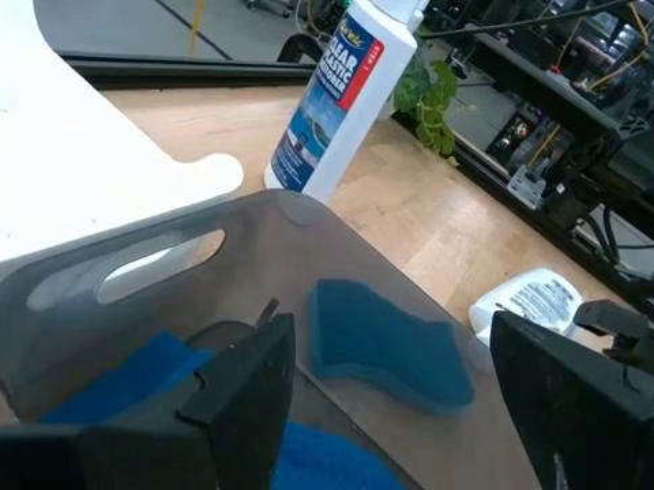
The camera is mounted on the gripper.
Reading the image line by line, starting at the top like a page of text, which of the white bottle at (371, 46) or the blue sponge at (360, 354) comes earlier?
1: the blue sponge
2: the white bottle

2

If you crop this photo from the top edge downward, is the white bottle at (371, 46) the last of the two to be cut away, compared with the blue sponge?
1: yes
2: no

2

